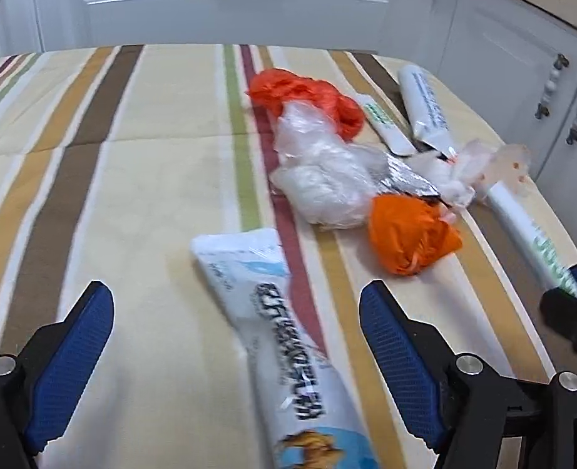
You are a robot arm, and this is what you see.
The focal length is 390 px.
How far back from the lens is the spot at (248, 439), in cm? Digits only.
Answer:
14.0
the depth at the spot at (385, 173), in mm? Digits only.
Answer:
227
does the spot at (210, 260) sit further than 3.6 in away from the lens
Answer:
Yes.
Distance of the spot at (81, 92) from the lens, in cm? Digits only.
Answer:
30.8
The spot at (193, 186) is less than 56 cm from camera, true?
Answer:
Yes.
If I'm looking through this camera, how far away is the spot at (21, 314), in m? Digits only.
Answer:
0.156
